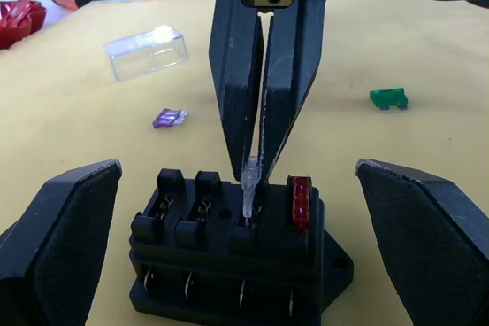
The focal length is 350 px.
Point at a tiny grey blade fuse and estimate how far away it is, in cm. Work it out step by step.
Pixel: (251, 190)
Edges: (243, 216), (253, 156)
Span in the image = √((253 − 243)² + (216 − 156)²) = 61 px
True span ≈ 2.1 cm
Depth = focal length × true span / span in the image = 350 × 2.1 / 61 = 12.0 cm
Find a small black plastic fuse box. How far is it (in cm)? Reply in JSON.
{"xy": [227, 263], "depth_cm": 10.8}
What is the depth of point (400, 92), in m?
0.204
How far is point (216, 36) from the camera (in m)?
0.118
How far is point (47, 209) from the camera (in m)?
0.067
